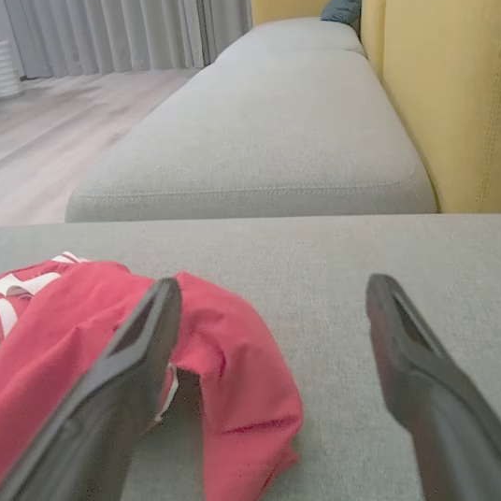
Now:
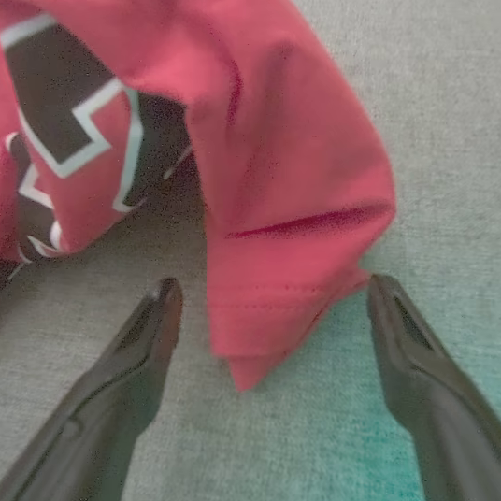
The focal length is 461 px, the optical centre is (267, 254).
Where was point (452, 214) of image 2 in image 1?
[349, 414]
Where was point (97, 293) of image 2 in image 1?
[131, 471]
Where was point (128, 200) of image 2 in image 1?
[163, 415]
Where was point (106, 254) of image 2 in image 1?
[136, 445]
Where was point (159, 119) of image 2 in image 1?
[185, 377]
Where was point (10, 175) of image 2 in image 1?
hidden
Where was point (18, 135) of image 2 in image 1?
hidden
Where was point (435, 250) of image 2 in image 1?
[338, 438]
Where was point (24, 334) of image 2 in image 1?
out of view
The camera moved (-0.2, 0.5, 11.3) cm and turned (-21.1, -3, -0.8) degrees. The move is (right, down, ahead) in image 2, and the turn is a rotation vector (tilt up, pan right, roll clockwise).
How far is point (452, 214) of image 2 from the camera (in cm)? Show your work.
In image 1: (349, 414)
Lens distortion: small
With the camera's turn undone = (349, 414) rotated by (21.1, 3, 0.8) degrees = (368, 240)
Shift in x = 368 - 452 = -84 px
Pixels from centre = 368 - 267 = 101 px
Depth = (focal length * move right - pixels from centre * move ahead) / shift = (461 * (-0.2) - 101 * 11.3) / (-84) = (-92.2 - 1141.3) / (-84) = -1233.5 / (-84) = 14.7 cm
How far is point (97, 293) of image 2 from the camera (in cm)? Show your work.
In image 1: (131, 471)
Lens distortion: small
With the camera's turn undone = (131, 471) rotated by (21.1, 3, 0.8) degrees = (167, 284)
Shift in x = 167 - 97 = 70 px
Pixels from centre = 167 - 267 = -100 px
Depth = (focal length * move right - pixels from centre * move ahead) / shift = (461 * (-0.2) - (-100) * 11.3) / 70 = (-92.2 - (-1130)) / 70 = 1037.8 / 70 = 14.8 cm
